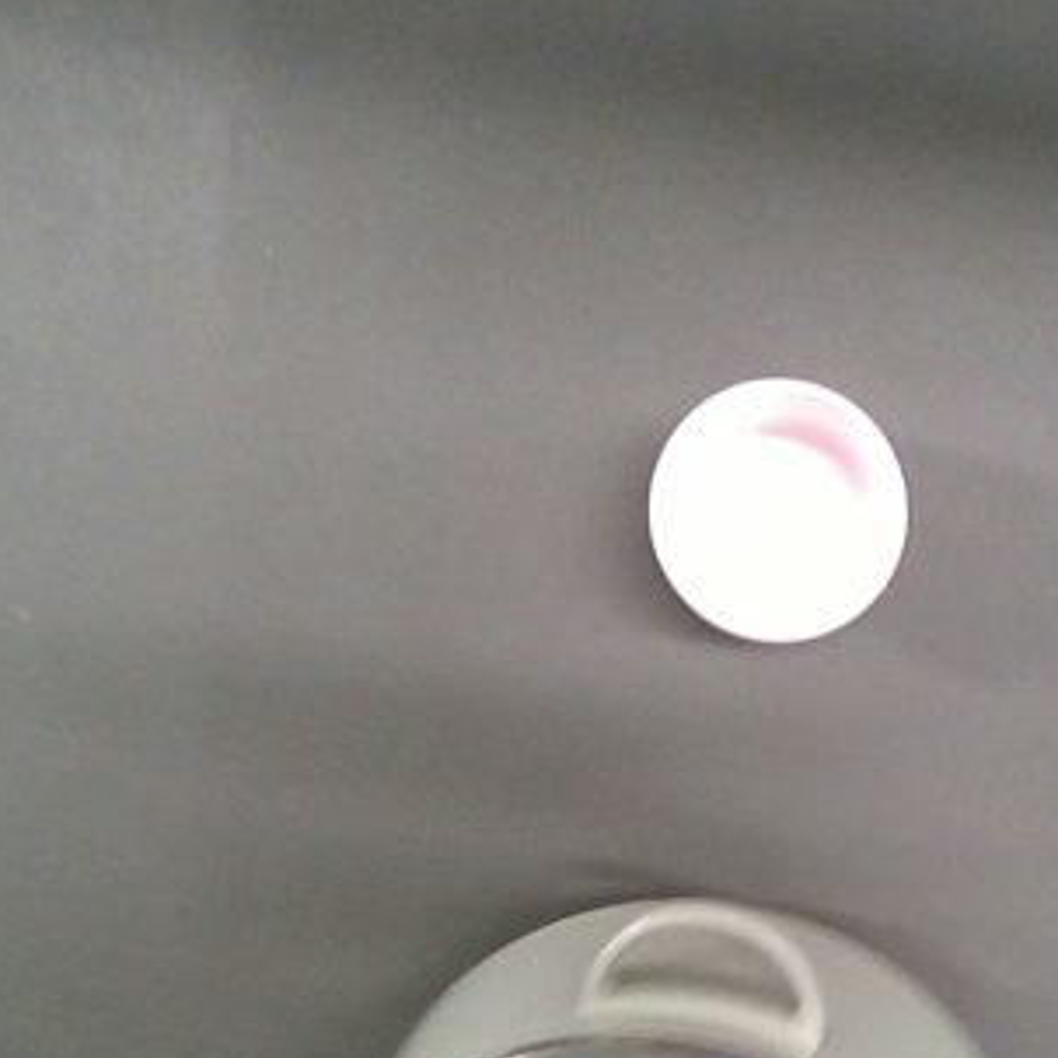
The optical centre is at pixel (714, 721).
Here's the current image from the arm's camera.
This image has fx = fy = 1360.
Give me the signed offset of the cup from the camera along each of the axes x right, y down, z forward, in millimeters. -> (23, -75, 476)
